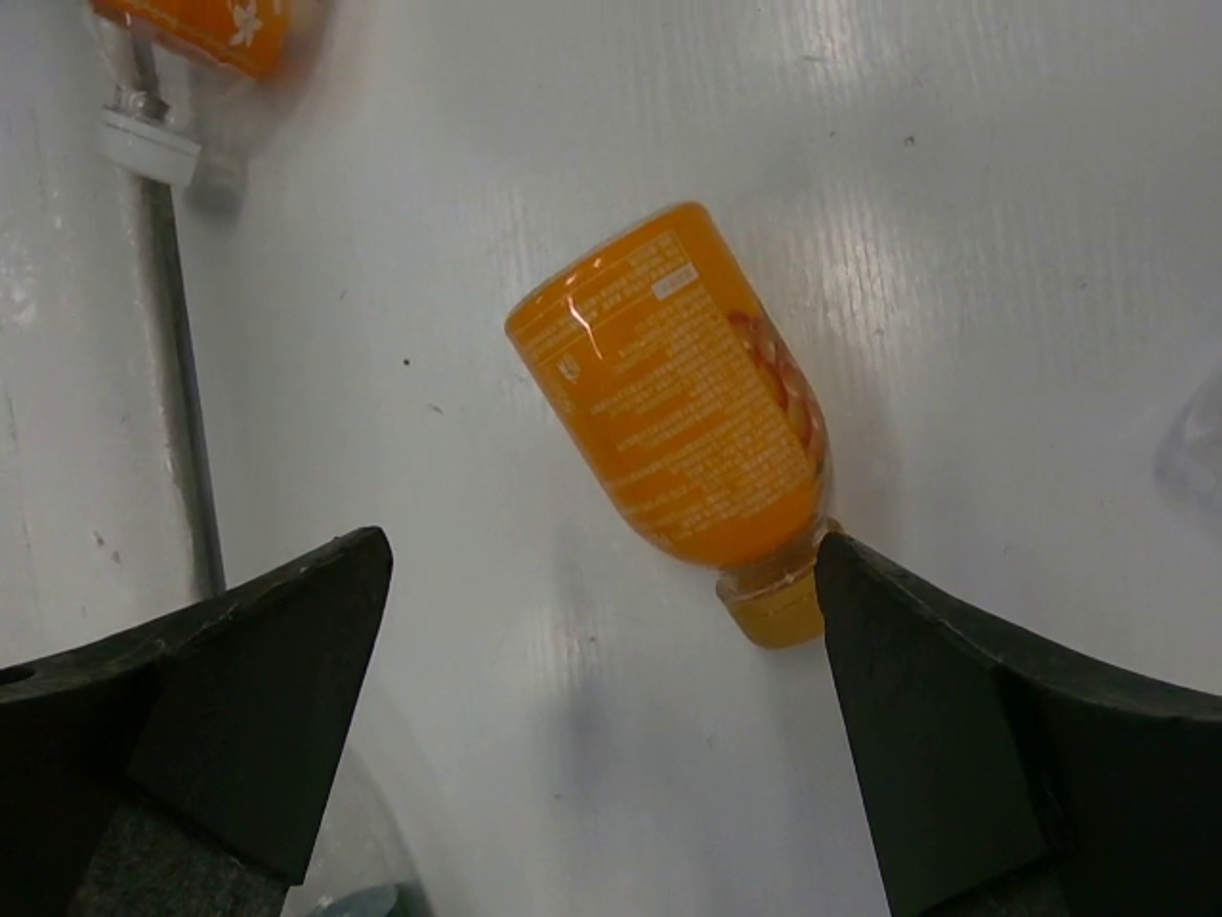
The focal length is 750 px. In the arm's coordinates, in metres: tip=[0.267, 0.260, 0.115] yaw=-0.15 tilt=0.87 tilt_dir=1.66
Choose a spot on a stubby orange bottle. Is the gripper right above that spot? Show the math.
Stubby orange bottle: at (678, 411)
Where the gripper would land: (651, 522)
Offset right in the picture ≈ 0.009 m
Offset up in the picture ≈ 0.028 m
Picture right, in the arm's axes = (cos(yaw), sin(yaw)) = (cos(-0.15), sin(-0.15)) = (0.989, -0.149)
Picture up, in the arm's axes = (-sin(yaw), cos(yaw)) = (0.149, 0.989)
Move = offset right * picture right + offset up * picture up = 0.009 * (0.989, -0.149) + 0.028 * (0.149, 0.989) = (0.013, 0.026) m
Target = tip + move = (0.267, 0.260) + (0.013, 0.026) = (0.280, 0.286) m
Distance to move = sqrt(0.013^2 + 0.026^2) = 0.029 m
Lined up (within 0.02 m)? 0.029 >= 0.02, so no
